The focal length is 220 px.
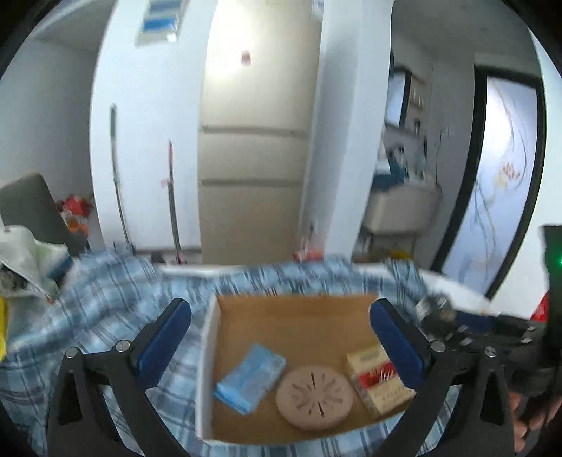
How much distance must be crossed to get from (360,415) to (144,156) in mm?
1634

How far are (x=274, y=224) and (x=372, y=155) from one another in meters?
0.732

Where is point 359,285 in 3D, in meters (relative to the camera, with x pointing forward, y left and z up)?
(0.353, -0.137, -0.085)

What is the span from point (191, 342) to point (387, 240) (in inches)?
89.00

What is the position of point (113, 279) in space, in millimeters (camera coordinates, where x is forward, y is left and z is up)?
(262, 266, -68)

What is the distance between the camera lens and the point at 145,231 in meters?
1.447

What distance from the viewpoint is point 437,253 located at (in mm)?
1690

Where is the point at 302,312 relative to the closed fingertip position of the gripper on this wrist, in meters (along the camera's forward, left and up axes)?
(0.157, -0.030, -0.071)

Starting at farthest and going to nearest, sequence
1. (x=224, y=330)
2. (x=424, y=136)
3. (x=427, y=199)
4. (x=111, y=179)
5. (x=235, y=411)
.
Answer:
1. (x=424, y=136)
2. (x=427, y=199)
3. (x=111, y=179)
4. (x=224, y=330)
5. (x=235, y=411)

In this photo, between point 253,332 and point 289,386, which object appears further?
point 253,332

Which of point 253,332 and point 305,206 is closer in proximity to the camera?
point 253,332

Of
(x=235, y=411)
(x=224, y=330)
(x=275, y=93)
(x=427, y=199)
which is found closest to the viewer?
(x=235, y=411)

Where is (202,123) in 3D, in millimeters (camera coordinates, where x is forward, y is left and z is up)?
(806, 343, 497)

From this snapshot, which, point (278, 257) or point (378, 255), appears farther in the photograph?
point (378, 255)

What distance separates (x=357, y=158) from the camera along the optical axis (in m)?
1.154

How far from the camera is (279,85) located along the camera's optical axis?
0.800 metres

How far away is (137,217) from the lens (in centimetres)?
137.6

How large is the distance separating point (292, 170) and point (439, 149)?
63.41 inches

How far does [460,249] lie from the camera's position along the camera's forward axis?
144.4cm

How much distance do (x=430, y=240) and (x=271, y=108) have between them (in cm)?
187.5

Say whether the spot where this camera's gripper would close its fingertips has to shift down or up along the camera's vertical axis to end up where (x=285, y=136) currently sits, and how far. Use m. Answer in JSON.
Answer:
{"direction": "up", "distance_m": 0.503}

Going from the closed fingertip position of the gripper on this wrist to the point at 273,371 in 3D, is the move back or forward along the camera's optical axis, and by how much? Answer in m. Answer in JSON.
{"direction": "forward", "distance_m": 0.061}

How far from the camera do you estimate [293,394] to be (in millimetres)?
175

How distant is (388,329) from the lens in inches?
3.30

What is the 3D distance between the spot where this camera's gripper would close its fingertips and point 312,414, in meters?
0.141

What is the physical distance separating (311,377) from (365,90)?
52.22 inches

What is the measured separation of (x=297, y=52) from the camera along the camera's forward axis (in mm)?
729
